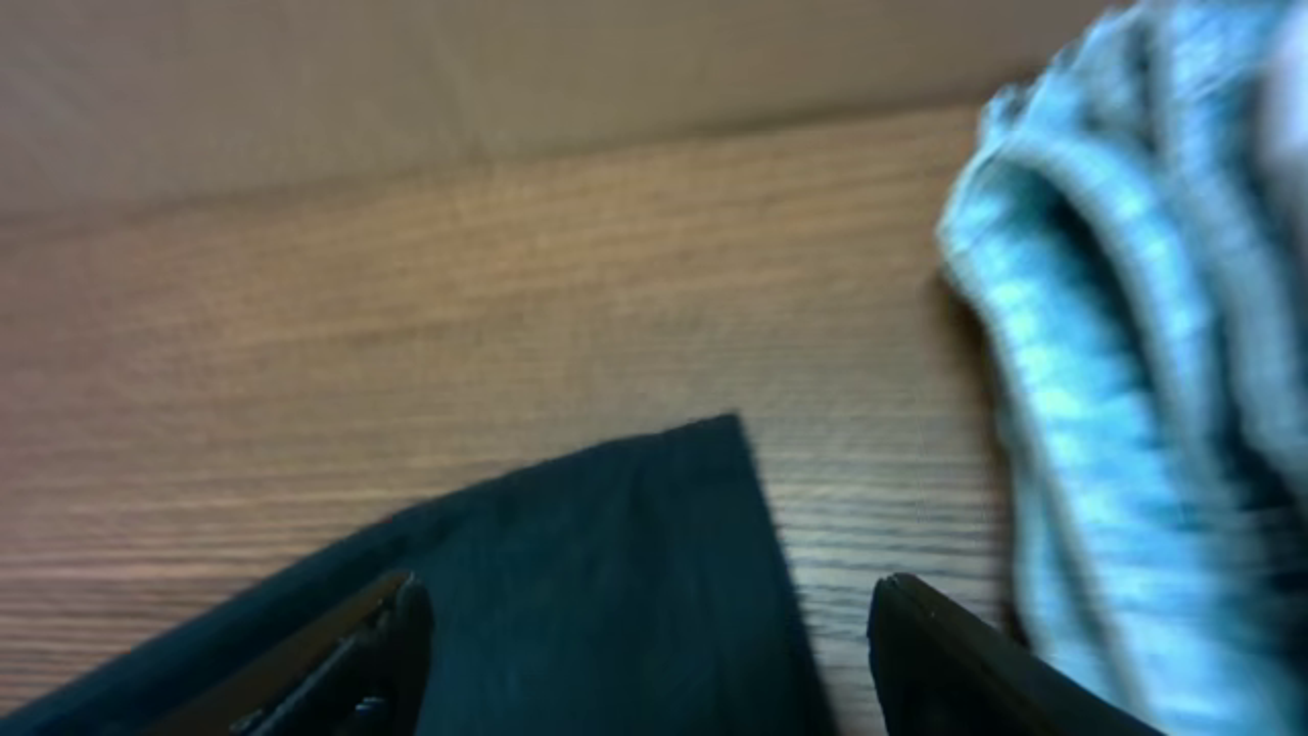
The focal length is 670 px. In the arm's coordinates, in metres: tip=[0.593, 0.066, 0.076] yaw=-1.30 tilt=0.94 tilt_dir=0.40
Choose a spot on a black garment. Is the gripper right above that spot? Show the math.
Black garment: pixel (597, 563)
Spot straight below the gripper: (702, 658)
Offset right in the picture ≈ -0.028 m
Offset up in the picture ≈ 0.024 m
Picture right, in the arm's axes = (cos(yaw), sin(yaw)) = (cos(-1.30), sin(-1.30)) = (0.267, -0.964)
Picture up, in the arm's axes = (-sin(yaw), cos(yaw)) = (0.964, 0.267)
Move = offset right × picture right + offset up × picture up = -0.028 × (0.267, -0.964) + 0.024 × (0.964, 0.267) = (0.016, 0.033) m
New position = tip + move = (0.593, 0.066) + (0.016, 0.033) = (0.609, 0.099) m
Length of the move = √(0.016² + 0.033²) = 0.037 m
Lined up (within 0.02 m)? 0.037 ≥ 0.02, so no
